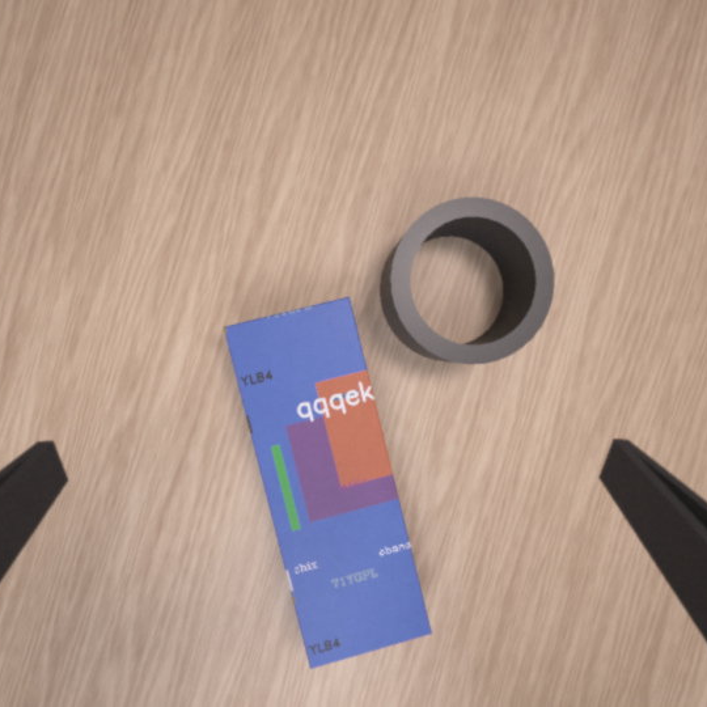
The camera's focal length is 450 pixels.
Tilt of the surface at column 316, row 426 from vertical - 90°
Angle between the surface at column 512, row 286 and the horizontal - 90°
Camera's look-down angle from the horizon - 85°
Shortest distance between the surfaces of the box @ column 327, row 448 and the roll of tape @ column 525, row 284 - 2.3 centimeters
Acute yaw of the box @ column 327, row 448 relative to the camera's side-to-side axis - 76°
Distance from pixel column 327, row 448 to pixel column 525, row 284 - 16.0 centimeters
